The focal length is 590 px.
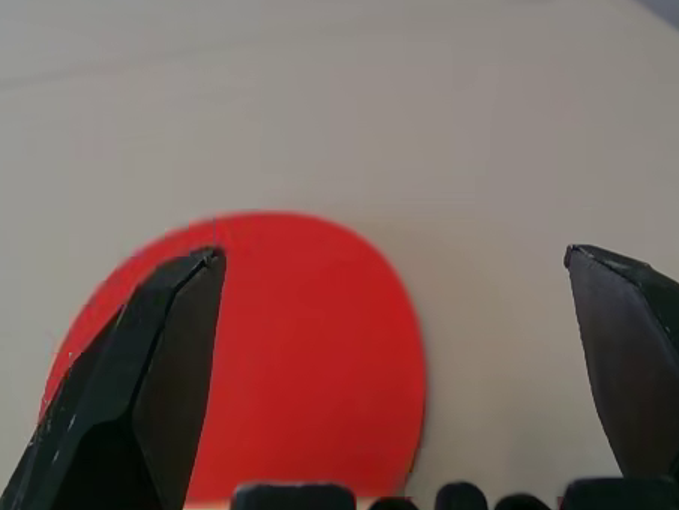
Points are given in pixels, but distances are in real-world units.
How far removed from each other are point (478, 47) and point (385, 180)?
0.150 m

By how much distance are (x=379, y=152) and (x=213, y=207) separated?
9.2 centimetres

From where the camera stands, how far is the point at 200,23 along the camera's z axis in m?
0.440

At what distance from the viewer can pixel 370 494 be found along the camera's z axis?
0.185 meters

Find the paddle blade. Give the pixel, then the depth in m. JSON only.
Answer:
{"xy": [275, 347], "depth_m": 0.222}

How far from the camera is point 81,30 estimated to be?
0.447 m

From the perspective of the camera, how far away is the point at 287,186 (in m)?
0.300

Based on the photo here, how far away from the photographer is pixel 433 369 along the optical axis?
220mm

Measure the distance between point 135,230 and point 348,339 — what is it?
129 mm

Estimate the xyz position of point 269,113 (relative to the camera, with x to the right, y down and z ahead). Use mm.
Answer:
(-42, -84, 348)

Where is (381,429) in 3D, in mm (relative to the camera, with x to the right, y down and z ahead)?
(14, 58, 198)

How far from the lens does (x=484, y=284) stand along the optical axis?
24.6 centimetres

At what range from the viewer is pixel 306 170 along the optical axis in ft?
1.009

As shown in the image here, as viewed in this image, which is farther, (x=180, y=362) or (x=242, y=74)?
(x=242, y=74)

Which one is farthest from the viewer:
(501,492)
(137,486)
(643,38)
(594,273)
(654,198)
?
(643,38)

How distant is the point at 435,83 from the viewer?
0.358 metres

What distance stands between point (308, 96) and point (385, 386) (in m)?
0.210

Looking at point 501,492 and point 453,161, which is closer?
point 501,492
